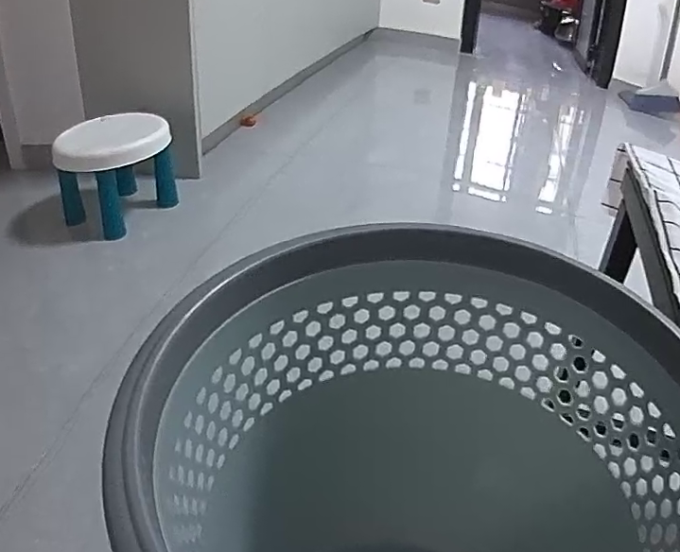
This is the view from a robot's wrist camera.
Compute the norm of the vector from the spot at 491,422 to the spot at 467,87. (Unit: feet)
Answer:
The distance is about 7.5 ft.
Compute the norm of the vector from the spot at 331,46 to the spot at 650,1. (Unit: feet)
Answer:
The distance is about 5.6 ft.
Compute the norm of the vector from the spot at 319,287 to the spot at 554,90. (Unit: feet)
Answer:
The distance is about 8.9 ft.
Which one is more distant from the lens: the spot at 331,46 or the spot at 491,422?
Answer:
The spot at 331,46 is further.
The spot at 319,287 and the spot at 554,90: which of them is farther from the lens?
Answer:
Looks like the spot at 554,90.
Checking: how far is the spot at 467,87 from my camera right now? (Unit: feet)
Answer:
That's 7.8 ft.
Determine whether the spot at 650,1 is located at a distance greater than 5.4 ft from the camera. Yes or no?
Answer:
Yes.
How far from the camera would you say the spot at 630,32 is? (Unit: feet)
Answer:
Somewhere near 8.6 ft.
